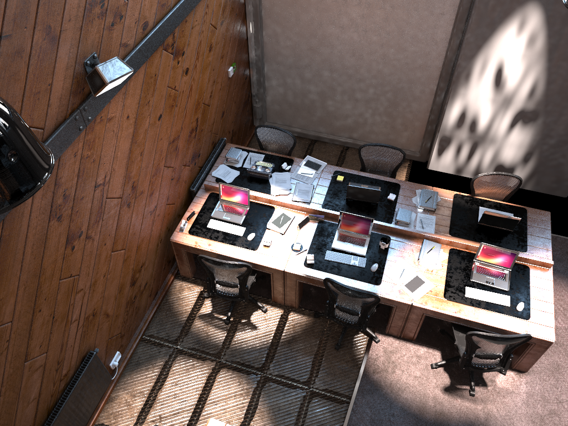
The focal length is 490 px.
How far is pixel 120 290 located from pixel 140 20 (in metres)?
2.60

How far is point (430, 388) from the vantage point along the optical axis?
5.19m

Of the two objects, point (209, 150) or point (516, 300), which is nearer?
point (516, 300)

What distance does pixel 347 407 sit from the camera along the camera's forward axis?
16.6ft

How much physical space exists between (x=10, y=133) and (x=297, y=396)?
167 inches

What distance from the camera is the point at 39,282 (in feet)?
12.3

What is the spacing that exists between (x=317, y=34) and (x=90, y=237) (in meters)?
4.02

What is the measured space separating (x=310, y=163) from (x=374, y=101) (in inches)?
58.4

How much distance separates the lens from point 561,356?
17.7ft

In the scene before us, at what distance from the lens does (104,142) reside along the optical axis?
163 inches

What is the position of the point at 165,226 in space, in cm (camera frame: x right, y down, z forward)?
(-136, 16, 566)

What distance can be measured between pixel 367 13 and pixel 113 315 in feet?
15.1

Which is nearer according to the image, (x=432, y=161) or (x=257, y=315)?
(x=257, y=315)

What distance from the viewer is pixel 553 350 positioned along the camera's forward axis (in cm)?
545

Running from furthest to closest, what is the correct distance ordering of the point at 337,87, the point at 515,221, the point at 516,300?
the point at 337,87
the point at 515,221
the point at 516,300

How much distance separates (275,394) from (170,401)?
3.61ft

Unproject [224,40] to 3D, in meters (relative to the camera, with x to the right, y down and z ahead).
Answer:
(-0.73, -2.12, 6.06)

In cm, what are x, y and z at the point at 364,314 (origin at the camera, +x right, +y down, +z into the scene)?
(83, 105, 508)

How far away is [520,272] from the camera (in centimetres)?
525

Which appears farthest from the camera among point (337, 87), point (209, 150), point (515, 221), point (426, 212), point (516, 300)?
point (337, 87)

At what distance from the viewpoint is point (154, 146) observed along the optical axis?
4.98 metres

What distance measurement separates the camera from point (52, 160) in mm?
1905

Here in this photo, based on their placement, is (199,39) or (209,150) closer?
(199,39)
